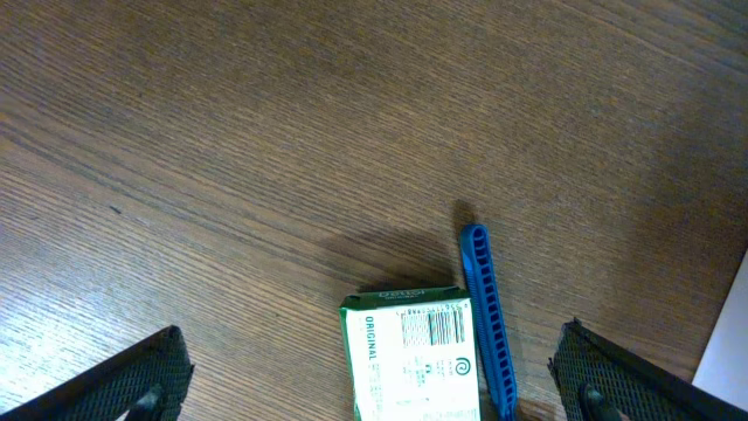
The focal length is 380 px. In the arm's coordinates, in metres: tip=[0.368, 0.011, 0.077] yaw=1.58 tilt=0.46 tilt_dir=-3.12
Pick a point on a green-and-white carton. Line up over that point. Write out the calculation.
Green-and-white carton: pixel (409, 339)
Where the gripper would land: (373, 285)
Error right in the image ≈ 0.016 m
Error up in the image ≈ -0.018 m
Image right, in the arm's axes = (cos(yaw), sin(yaw)) = (cos(1.58), sin(1.58)) = (-0.009, 1.000)
Image up, in the arm's axes = (-sin(yaw), cos(yaw)) = (-1.000, -0.009)
Move = error right × image right + error up × image up = 0.016 × (-0.009, 1.000) + (-0.018) × (-1.000, -0.009) = (0.018, 0.016) m
Goal = tip + move = (0.368, 0.011) + (0.018, 0.016) = (0.386, 0.027) m
Distance to move = √(0.018² + 0.016²) = 0.024 m
Lined up before the move (within 0.02 m)? 0.024 ≥ 0.02, so no
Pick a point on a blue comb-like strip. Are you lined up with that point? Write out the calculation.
Blue comb-like strip: pixel (473, 235)
Where the gripper would land: (373, 285)
Error right in the image ≈ 0.046 m
Error up in the image ≈ 0.023 m
Image right, in the arm's axes = (cos(yaw), sin(yaw)) = (cos(1.58), sin(1.58)) = (-0.009, 1.000)
Image up, in the arm's axes = (-sin(yaw), cos(yaw)) = (-1.000, -0.009)
Move = error right × image right + error up × image up = 0.046 × (-0.009, 1.000) + 0.023 × (-1.000, -0.009) = (-0.023, 0.046) m
Goal = tip + move = (0.368, 0.011) + (-0.023, 0.046) = (0.345, 0.057) m
Distance to move = √((-0.023)² + 0.046²) = 0.051 m
Lined up (within 0.02 m)? 0.051 ≥ 0.02, so no
